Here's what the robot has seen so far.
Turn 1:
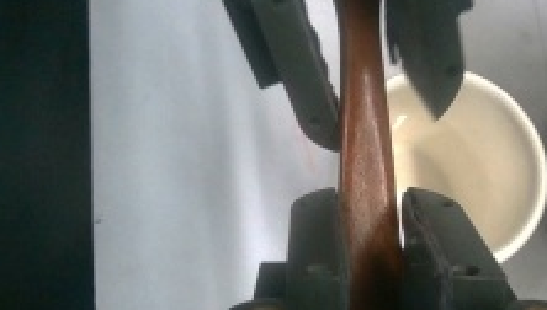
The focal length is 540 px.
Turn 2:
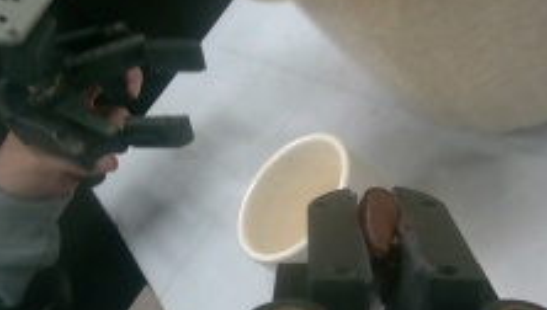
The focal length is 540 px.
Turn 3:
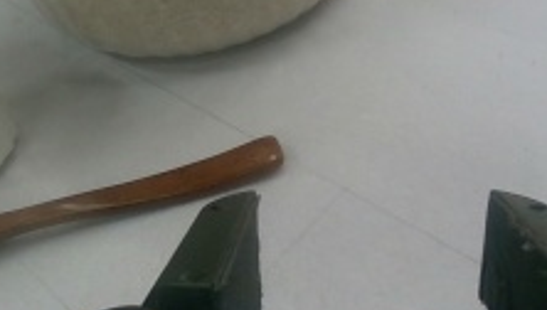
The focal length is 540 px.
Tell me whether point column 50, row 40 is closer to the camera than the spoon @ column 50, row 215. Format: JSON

{"value": false}

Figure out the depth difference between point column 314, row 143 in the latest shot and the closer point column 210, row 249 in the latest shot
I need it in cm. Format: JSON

{"value_cm": 12.8}

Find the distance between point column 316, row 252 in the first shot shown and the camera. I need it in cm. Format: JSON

{"value_cm": 7.8}

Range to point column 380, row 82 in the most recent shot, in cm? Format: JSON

{"value_cm": 22.7}

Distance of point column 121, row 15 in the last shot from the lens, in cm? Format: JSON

{"value_cm": 22.5}

